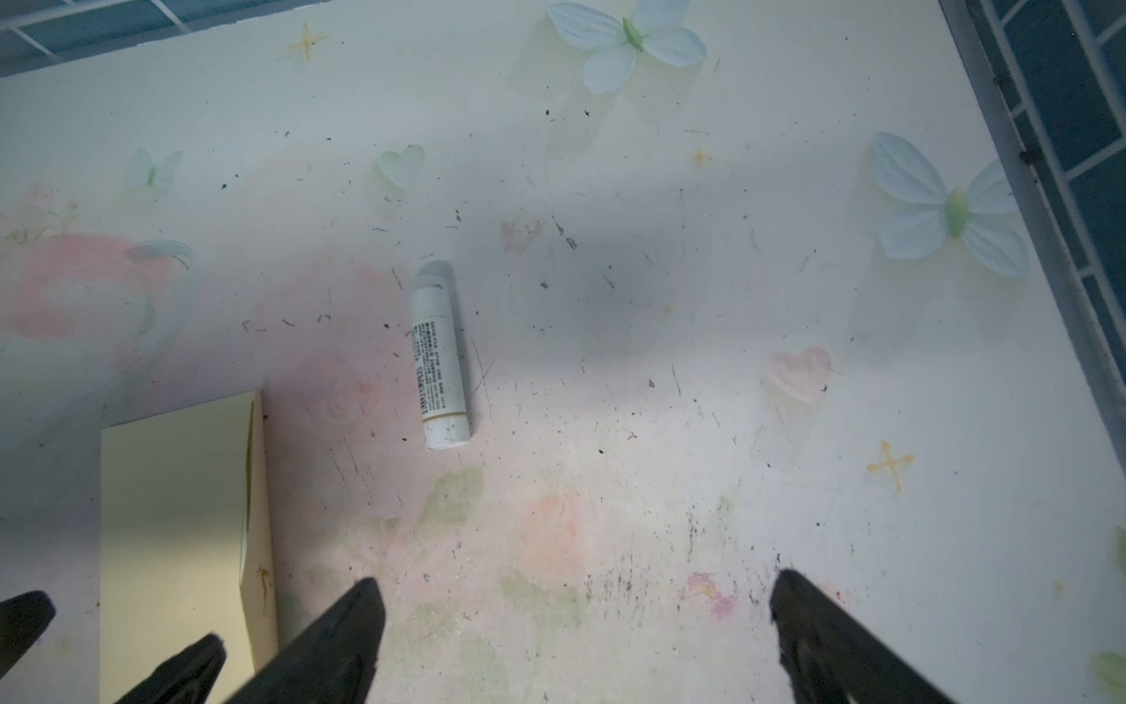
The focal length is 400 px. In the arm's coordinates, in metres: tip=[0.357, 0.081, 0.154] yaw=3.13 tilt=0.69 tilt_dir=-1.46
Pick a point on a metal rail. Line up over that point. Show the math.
Metal rail: pixel (1028, 185)
Where the gripper would land: (593, 516)
Error right in the image ≈ 0.280 m
Error up in the image ≈ 0.189 m
Image right, in the arm's axes = (cos(yaw), sin(yaw)) = (cos(3.13), sin(3.13)) = (-1.000, 0.012)
Image up, in the arm's axes = (-sin(yaw), cos(yaw)) = (-0.012, -1.000)
Move = error right * image right + error up * image up = 0.280 * (-1.000, 0.012) + 0.189 * (-0.012, -1.000) = (-0.282, -0.186) m
Goal = tip + move = (0.357, 0.081) + (-0.282, -0.186) = (0.075, -0.105) m
Distance to move = sqrt((-0.282)^2 + (-0.186)^2) = 0.338 m
Lined up to begin with (within 0.02 m)? 0.338 >= 0.02, so no
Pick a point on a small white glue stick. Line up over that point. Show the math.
Small white glue stick: pixel (440, 359)
Where the gripper would land: (593, 516)
Error right in the image ≈ -0.086 m
Error up in the image ≈ 0.084 m
Image right, in the arm's axes = (cos(yaw), sin(yaw)) = (cos(3.13), sin(3.13)) = (-1.000, 0.012)
Image up, in the arm's axes = (-sin(yaw), cos(yaw)) = (-0.012, -1.000)
Move = error right * image right + error up * image up = -0.086 * (-1.000, 0.012) + 0.084 * (-0.012, -1.000) = (0.085, -0.085) m
Goal = tip + move = (0.357, 0.081) + (0.085, -0.085) = (0.442, -0.004) m
Distance to move = sqrt(0.085^2 + (-0.085)^2) = 0.120 m
Lined up to begin with (within 0.02 m)? 0.120 >= 0.02, so no
